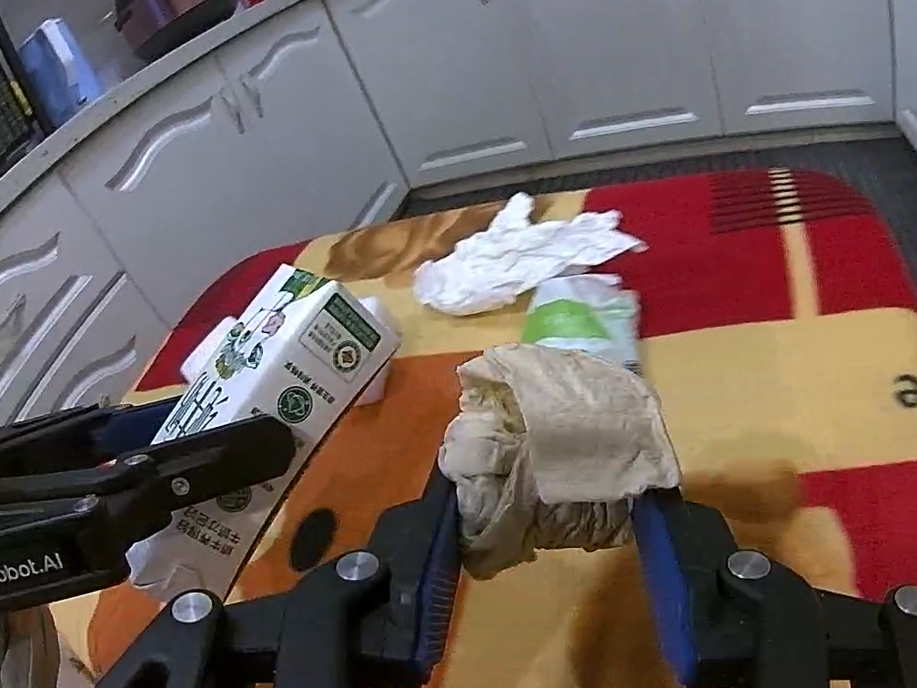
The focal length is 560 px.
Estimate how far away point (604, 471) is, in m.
0.099
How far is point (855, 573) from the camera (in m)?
0.155
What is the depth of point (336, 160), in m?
1.254
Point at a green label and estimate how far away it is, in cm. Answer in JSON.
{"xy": [562, 318], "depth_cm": 25.7}
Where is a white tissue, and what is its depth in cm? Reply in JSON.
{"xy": [501, 260], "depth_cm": 30.4}
